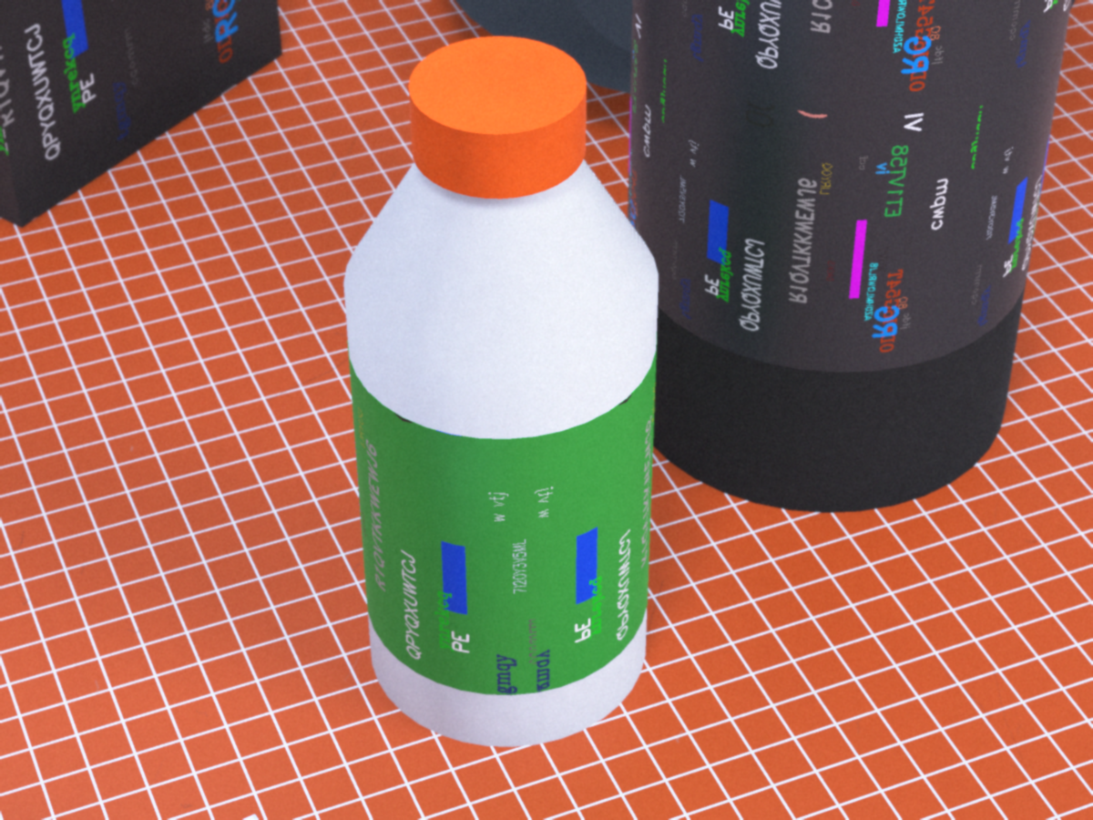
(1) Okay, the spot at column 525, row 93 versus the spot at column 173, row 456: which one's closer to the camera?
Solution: the spot at column 525, row 93
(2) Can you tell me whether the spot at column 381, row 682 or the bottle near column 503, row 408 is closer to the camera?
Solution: the bottle near column 503, row 408
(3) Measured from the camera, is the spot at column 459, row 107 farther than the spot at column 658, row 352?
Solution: no
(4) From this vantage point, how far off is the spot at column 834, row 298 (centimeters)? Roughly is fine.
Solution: 48 cm
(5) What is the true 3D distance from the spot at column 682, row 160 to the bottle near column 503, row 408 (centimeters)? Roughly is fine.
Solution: 9 cm
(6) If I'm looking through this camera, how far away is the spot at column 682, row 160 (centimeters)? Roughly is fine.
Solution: 48 cm
